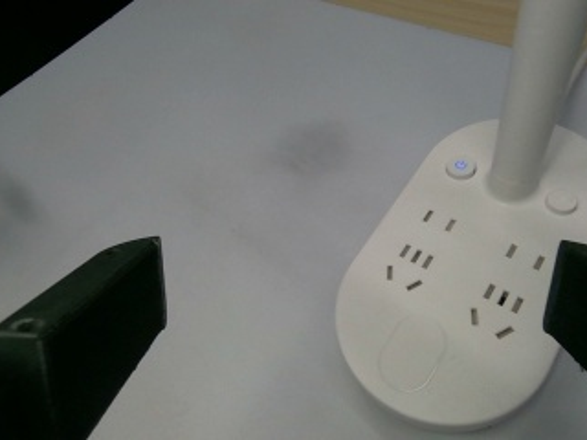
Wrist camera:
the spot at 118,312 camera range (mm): 74
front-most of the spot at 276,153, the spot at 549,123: spot at 549,123
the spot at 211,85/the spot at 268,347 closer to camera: spot at 268,347
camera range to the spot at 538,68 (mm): 134
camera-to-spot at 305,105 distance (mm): 328
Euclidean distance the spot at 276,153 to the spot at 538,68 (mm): 200
